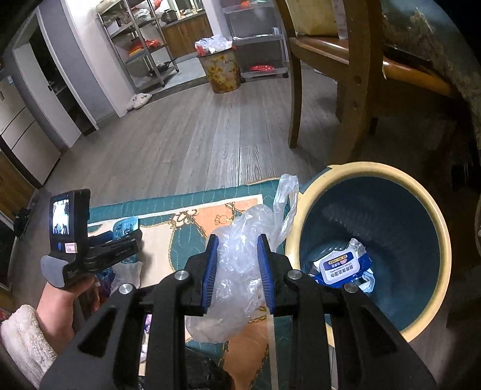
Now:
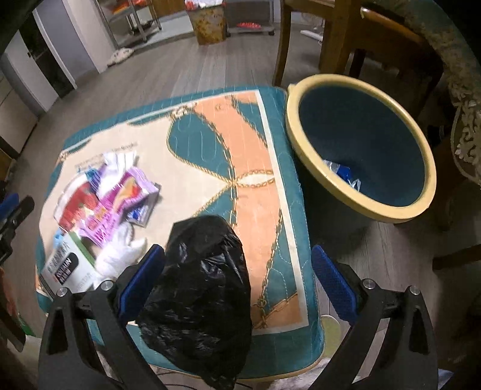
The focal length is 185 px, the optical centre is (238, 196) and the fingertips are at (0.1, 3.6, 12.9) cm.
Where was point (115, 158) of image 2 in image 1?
[123, 269]
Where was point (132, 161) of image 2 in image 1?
[138, 274]
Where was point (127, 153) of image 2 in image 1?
[133, 265]
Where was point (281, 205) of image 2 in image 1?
[268, 342]
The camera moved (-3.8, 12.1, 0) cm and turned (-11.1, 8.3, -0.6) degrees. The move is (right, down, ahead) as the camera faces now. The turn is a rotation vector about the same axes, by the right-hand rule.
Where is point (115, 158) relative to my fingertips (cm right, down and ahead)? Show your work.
Match in image 1: (123, 269)
Lens distortion: too large to triangulate
Estimated depth: about 21.9 cm
Right of the camera: about -17.6 cm
Down from the camera: about -5.5 cm
From the fingertips = (right, down, depth) - fingertips = (-17.6, -5.5, 21.9) - (0.1, 3.6, 12.9) = (-17.7, -9.1, 9.0) cm
Would the fingertips close on that exact spot? no
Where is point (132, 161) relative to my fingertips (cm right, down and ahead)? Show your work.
Match in image 1: (138, 274)
Lens distortion: too large to triangulate
Estimated depth: about 23.3 cm
Right of the camera: about -15.3 cm
Down from the camera: about -5.1 cm
From the fingertips = (right, down, depth) - fingertips = (-15.3, -5.1, 23.3) - (0.1, 3.6, 12.9) = (-15.4, -8.7, 10.4) cm
Would the fingertips close on that exact spot? no
